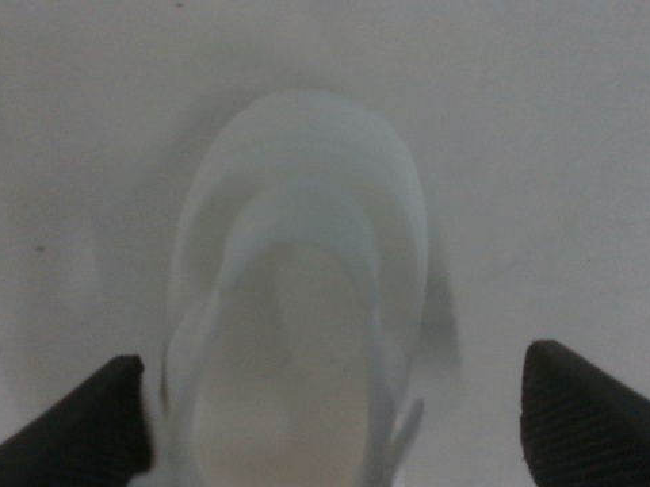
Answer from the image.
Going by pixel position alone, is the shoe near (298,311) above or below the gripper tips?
above
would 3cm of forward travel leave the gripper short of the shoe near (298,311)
no
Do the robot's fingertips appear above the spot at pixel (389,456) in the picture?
yes
